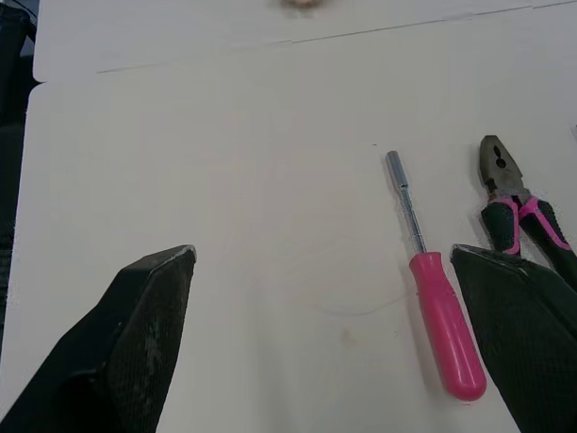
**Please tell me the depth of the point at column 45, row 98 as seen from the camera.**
Around 0.331 m

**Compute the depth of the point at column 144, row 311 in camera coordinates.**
Around 0.068 m

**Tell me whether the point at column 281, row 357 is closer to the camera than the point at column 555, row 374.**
No

